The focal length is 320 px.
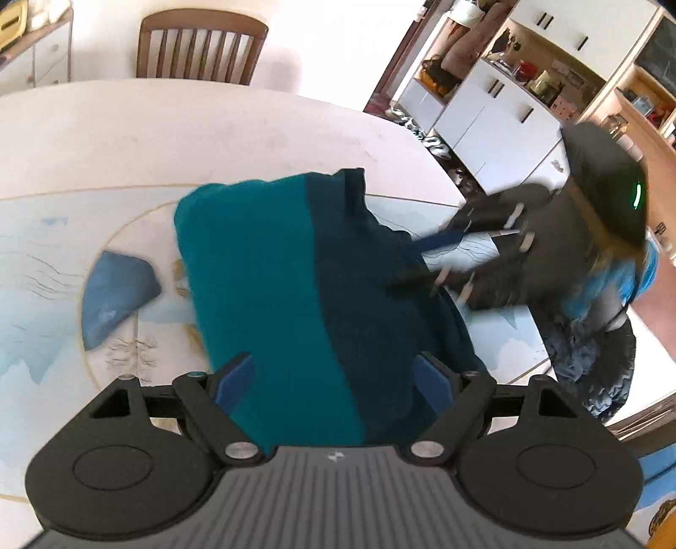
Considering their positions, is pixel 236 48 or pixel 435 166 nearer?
pixel 435 166

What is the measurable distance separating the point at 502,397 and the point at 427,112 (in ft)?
9.55

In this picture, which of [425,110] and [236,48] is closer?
[236,48]

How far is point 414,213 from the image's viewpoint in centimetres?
44.2

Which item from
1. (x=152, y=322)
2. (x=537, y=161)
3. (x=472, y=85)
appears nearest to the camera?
(x=152, y=322)

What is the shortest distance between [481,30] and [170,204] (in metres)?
2.87

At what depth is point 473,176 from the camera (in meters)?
2.10

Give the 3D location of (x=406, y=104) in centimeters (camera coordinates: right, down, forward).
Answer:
(67.8, -171.6, 266.7)

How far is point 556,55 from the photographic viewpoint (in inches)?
54.59

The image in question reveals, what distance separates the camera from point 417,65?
7.903 ft

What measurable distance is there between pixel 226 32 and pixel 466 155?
75.82 inches

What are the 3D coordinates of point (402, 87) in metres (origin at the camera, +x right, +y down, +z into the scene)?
(0.651, -1.914, 2.639)

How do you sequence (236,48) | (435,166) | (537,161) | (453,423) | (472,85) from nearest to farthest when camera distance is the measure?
1. (453,423)
2. (435,166)
3. (236,48)
4. (537,161)
5. (472,85)

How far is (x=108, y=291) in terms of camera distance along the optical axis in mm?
209

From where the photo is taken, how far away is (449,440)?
61mm

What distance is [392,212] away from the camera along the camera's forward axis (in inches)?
16.49

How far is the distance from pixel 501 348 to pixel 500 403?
12.70 inches

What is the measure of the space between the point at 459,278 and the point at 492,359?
186 millimetres

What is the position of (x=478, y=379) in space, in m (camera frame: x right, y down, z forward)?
(0.045, 0.031, 0.090)

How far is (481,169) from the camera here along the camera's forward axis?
2.03 meters

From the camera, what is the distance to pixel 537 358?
1.252ft

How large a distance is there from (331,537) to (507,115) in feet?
7.80

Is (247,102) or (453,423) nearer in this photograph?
(453,423)
